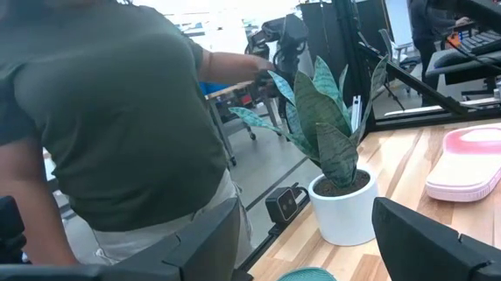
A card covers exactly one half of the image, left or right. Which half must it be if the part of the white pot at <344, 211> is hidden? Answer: right
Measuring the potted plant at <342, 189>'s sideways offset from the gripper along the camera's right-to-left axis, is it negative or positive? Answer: negative
